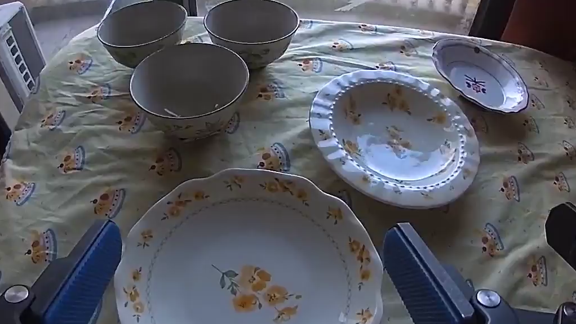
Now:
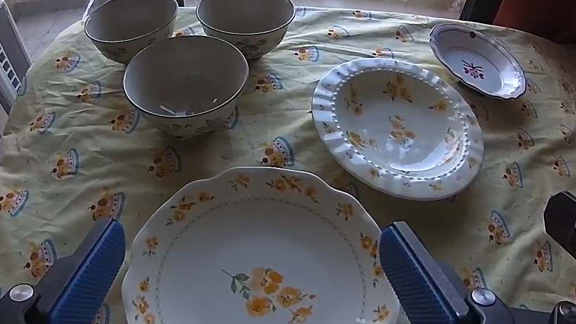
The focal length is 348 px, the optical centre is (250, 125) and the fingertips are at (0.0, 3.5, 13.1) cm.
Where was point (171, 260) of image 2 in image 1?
[164, 253]
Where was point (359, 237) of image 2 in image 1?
[347, 241]
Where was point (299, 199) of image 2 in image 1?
[290, 201]
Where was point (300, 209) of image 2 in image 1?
[290, 211]
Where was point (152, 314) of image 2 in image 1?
[141, 302]
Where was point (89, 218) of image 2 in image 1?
[91, 211]
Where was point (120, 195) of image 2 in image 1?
[122, 191]
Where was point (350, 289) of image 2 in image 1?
[335, 291]
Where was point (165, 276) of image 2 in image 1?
[157, 268]
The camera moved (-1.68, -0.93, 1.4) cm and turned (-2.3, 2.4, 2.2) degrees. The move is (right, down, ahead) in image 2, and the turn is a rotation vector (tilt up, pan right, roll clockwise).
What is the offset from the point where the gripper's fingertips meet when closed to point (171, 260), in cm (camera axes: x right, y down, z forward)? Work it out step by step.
Match in image 1: (164, 253)
Lens distortion: small
With the camera's turn undone = (164, 253) rotated by (2.3, -2.4, -2.2) degrees = (154, 242)
Shift in y = 242 - 260 = -18 px
Pixels from centre = 242 - 125 = 117 px
Depth = (focal length · move down - pixels from centre · move ahead) / shift = (348 · (-0.93) - 117 · 1.4) / (-18) = (-323.64 - 163.8) / (-18) = -487.44 / (-18) = 27.1 cm
Right of the camera ≈ -6.6 cm
Down from the camera ≈ 11.3 cm
Offset = (right, down, depth) - fingertips = (-6.6, 11.3, 27.1) - (0.0, 3.5, 13.1) = (-6.6, 7.8, 14.0) cm
Would closing now pinch that exact spot? no
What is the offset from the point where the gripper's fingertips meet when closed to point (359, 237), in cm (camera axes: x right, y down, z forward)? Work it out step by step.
Match in image 1: (347, 241)
Lens distortion: small
With the camera's turn undone = (347, 241) rotated by (2.3, -2.4, -2.2) degrees = (334, 221)
Shift in x = 334 - 359 = -25 px
Pixels from centre = 334 - 250 = 84 px
Depth = (focal length · move right - pixels from centre · move ahead) / shift = (348 · (-1.68) - 84 · 1.4) / (-25) = (-584.64 - 117.6) / (-25) = -702.24 / (-25) = 28.1 cm
Right of the camera ≈ 9.4 cm
Down from the camera ≈ 9.7 cm
Offset = (right, down, depth) - fingertips = (9.4, 9.7, 28.1) - (0.0, 3.5, 13.1) = (9.4, 6.2, 15.0) cm
Would closing now pinch that exact spot? no
